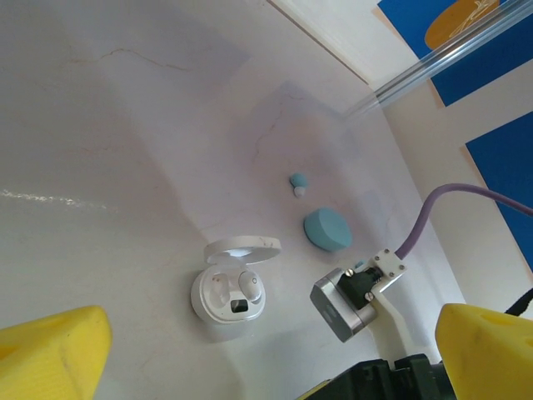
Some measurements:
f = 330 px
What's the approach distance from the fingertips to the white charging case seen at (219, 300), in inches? 3.8 inches
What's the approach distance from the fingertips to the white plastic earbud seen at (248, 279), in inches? 4.6 inches
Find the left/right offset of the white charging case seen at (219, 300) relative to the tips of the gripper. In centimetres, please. left by 3.4 centimetres
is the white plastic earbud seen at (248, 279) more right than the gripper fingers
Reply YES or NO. NO
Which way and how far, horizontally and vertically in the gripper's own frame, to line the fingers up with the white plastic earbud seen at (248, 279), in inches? left by 0.6 inches and down by 3.2 inches
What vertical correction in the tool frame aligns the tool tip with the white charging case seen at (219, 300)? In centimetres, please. down by 8.2 centimetres
